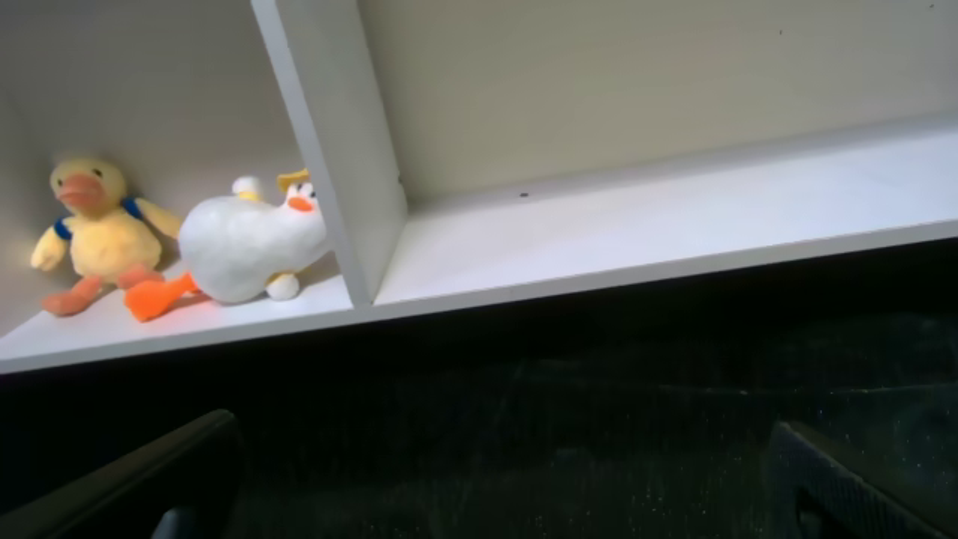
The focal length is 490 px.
Would tapping the yellow plush duck at pixel column 108, row 237 from the right move it closer to the middle of the image?
a) no
b) yes
a

If the white plush duck at pixel column 250, row 241 were removed, would the number of items to the right of the gripper, from the camera's view, go down?
a) yes
b) no
b

